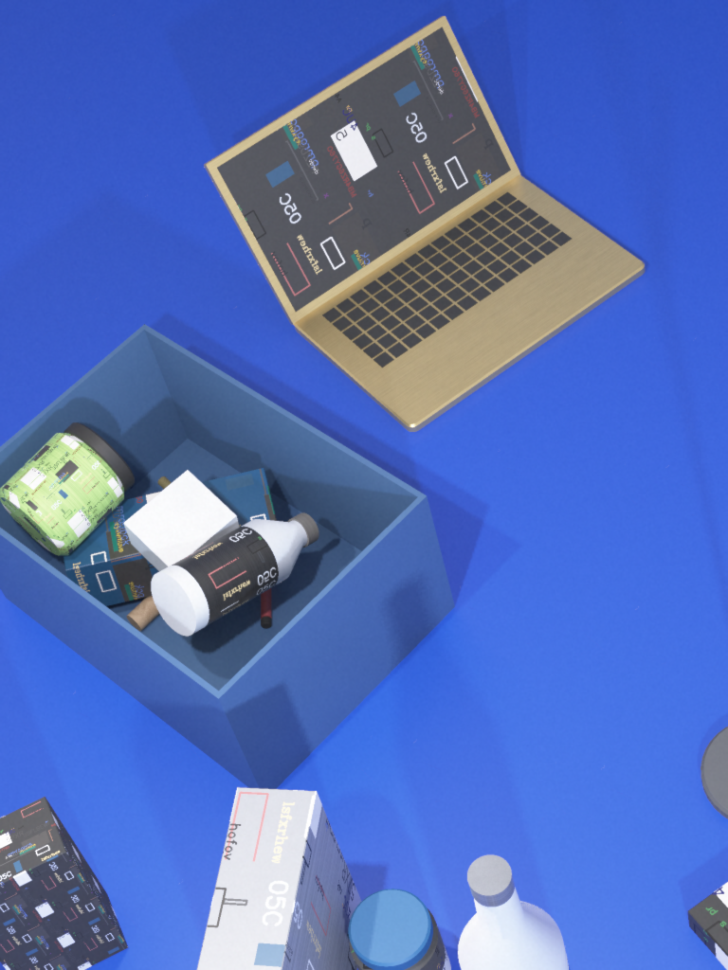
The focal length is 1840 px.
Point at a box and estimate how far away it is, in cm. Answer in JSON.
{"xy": [179, 522], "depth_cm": 167.7}
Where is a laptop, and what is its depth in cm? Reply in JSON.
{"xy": [412, 231], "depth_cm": 204.3}
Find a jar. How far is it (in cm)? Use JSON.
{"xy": [395, 934], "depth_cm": 143.2}
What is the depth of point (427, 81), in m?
2.021
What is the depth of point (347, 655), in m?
1.636
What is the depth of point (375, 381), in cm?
192.6
